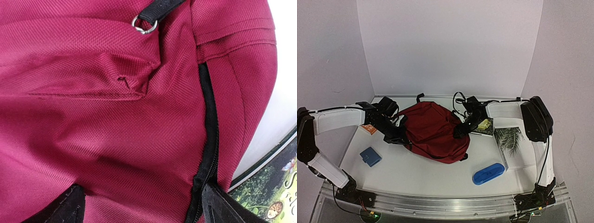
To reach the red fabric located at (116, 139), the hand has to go left.
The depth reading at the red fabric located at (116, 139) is 91 millimetres.
